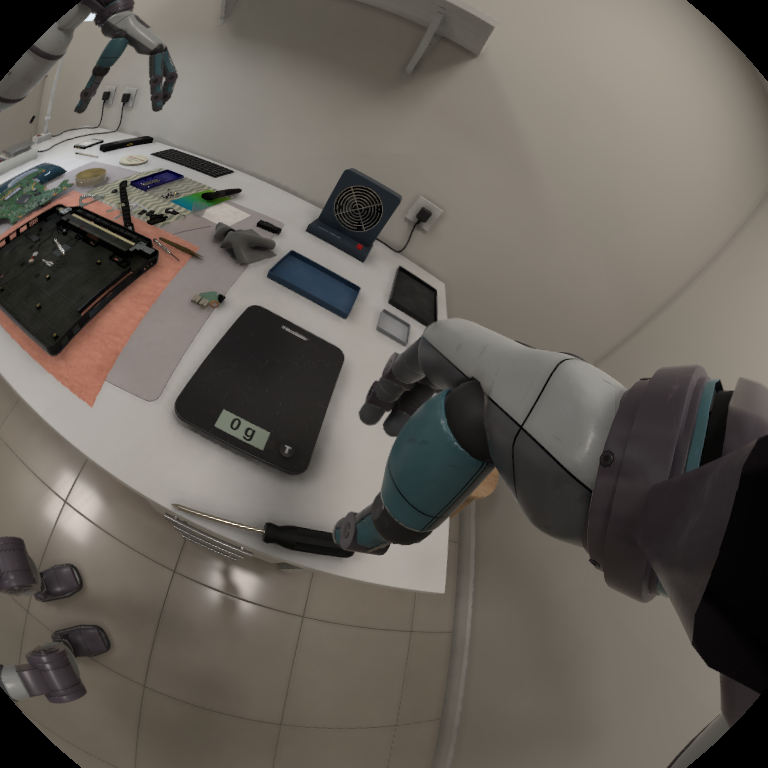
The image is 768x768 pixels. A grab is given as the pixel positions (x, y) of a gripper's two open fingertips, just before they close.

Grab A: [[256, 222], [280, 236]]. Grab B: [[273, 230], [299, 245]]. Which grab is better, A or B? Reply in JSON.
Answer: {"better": "A", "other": "finger_hits_object"}

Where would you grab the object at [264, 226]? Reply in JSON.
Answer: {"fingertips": [[253, 221], [285, 237]]}

